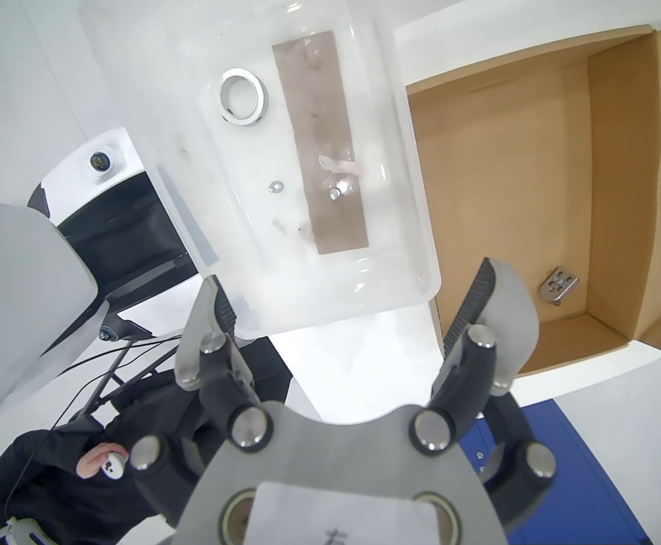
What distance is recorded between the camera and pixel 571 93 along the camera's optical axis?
0.747 ft

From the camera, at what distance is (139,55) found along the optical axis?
182 mm

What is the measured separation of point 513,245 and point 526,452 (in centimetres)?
28.1

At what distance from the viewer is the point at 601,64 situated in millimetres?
209

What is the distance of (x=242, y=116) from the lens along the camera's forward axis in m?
0.243

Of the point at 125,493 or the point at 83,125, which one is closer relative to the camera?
the point at 125,493

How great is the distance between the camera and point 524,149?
0.250 meters

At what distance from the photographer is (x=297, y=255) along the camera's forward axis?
0.996ft

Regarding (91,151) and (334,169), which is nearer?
(334,169)

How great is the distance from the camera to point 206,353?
0.269ft

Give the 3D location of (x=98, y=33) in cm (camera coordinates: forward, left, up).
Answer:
(14.8, 17.2, 16.1)

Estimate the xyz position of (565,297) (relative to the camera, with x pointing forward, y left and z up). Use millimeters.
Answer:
(316, -293, -46)

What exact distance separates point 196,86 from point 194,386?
28.2 centimetres

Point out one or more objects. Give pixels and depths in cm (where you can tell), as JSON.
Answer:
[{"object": "white ring", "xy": [243, 97]}, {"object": "clear bin", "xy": [409, 154]}, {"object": "metal bracket", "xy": [557, 284], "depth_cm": 29.0}, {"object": "brown strip", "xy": [319, 140], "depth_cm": 25.3}]

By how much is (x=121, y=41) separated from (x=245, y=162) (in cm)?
13.3

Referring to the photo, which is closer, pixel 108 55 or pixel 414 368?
pixel 108 55

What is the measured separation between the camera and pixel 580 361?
272 millimetres

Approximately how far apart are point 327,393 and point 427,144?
0.379 metres
